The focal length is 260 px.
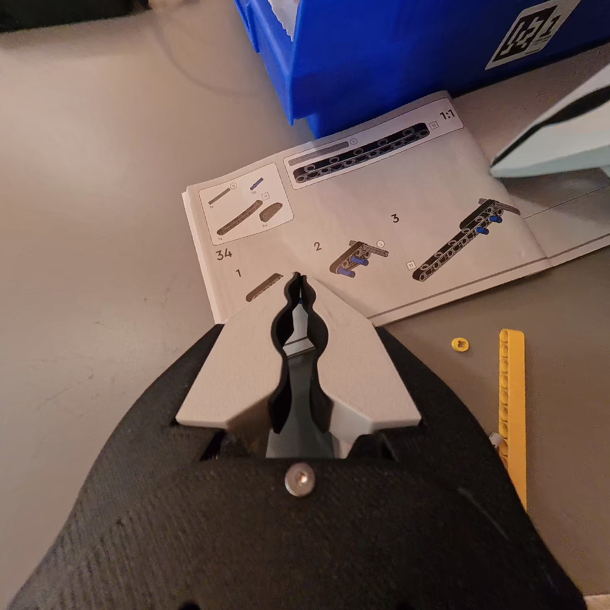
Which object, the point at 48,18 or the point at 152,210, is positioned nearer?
the point at 152,210

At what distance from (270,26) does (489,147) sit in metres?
0.146

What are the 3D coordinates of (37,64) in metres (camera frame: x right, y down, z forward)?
(-0.211, -0.190, 0.202)

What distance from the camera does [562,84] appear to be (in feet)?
0.565

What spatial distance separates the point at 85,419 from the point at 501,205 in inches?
10.77

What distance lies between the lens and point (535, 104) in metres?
0.170

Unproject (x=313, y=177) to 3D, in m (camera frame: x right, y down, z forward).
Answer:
(0.006, -0.082, 0.164)

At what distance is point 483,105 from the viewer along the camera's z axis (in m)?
0.172

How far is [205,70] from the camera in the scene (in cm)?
19.3

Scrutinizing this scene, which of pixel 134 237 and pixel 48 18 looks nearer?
pixel 134 237

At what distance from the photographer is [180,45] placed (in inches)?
7.86

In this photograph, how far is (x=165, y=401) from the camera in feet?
0.226

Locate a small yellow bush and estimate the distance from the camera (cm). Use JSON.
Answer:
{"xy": [460, 345], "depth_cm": 14.3}

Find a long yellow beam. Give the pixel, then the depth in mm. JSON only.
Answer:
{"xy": [512, 396], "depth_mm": 130}

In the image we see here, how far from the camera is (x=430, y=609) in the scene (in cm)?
3.7

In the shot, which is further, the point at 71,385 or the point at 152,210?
the point at 152,210

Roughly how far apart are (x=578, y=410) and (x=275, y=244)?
187 millimetres

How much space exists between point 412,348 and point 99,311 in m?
0.188

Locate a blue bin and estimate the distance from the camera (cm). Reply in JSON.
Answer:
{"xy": [379, 59], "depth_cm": 13.0}

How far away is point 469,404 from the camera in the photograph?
0.448 ft

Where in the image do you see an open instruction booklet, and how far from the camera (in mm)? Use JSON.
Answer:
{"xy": [363, 224], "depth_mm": 156}
